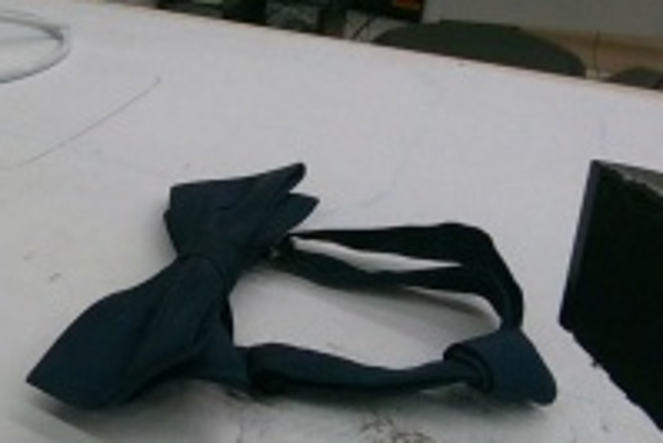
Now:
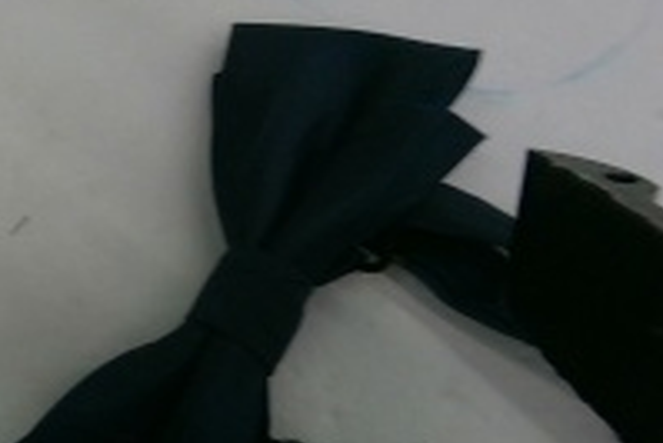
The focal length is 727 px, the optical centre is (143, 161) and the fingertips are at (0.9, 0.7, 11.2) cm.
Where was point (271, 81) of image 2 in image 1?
[196, 198]
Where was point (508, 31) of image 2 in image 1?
[325, 190]
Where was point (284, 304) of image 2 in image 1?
[225, 255]
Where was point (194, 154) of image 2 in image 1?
[157, 239]
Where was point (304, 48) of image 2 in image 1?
[211, 187]
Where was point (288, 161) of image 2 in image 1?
[213, 218]
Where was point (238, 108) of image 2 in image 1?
[180, 209]
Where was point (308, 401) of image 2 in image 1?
[254, 330]
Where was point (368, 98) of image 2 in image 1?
[248, 189]
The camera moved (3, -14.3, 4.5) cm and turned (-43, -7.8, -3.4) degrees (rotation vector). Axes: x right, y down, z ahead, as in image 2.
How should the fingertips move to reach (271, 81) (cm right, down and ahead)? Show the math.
Match in image 1: (196, 198)
Lens distortion: small
With the camera's turn undone = (196, 198) rotated by (43, 7.8, 3.4) degrees = (353, -450)
Parallax in y = -450 - 81 = -531 px
Pixels from centre = -450 - 161 = -611 px
Depth = (focal length * move down - pixels from centre * move ahead) / parallax = (727 * (-14.3) - (-611) * 4.5) / (-531) = (-10396.1 - (-2749.5)) / (-531) = -7646.6 / (-531) = 14.4 cm
Right of the camera = (x - centre x) * depth / focal length = (271 - 143) * 14.4 / 727 = 2.5 cm
Down from the camera = (y - centre y) * depth / focal length = (81 - 161) * 14.4 / 727 = -1.6 cm
From the fingertips = (right, down, depth) - fingertips = (2.5, -1.6, 14.4) - (0.9, 0.7, 11.2) = (1.6, -2.3, 3.2) cm
If I closed now, would that point be between the fingertips? no
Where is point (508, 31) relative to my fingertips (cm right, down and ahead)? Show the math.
Match in image 1: (325, 190)
Lens distortion: small
With the camera's turn undone = (325, 190) rotated by (43, 7.8, 3.4) degrees = (536, -462)
Parallax in y = -462 - 31 = -493 px
Pixels from centre = -462 - 161 = -623 px
Depth = (focal length * move down - pixels from centre * move ahead) / parallax = (727 * (-14.3) - (-623) * 4.5) / (-493) = (-10396.1 - (-2803.5)) / (-493) = -7592.6 / (-493) = 15.4 cm
Right of the camera = (x - centre x) * depth / focal length = (508 - 143) * 15.4 / 727 = 7.7 cm
Down from the camera = (y - centre y) * depth / focal length = (31 - 161) * 15.4 / 727 = -2.8 cm
From the fingertips = (right, down, depth) - fingertips = (7.7, -2.8, 15.4) - (0.9, 0.7, 11.2) = (6.8, -3.5, 4.2) cm
If I closed now, would that point be between the fingertips? no
